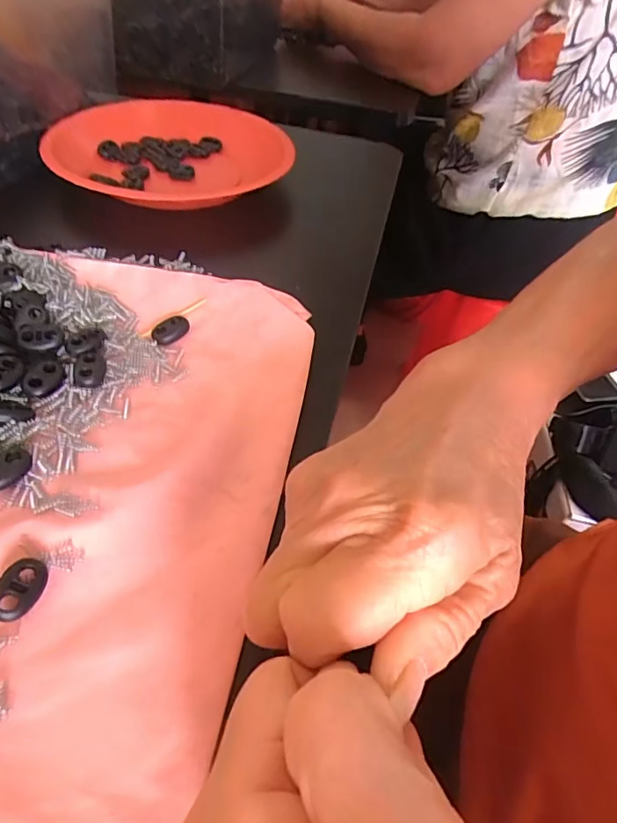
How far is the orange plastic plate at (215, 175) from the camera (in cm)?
41.1
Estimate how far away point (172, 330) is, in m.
0.271
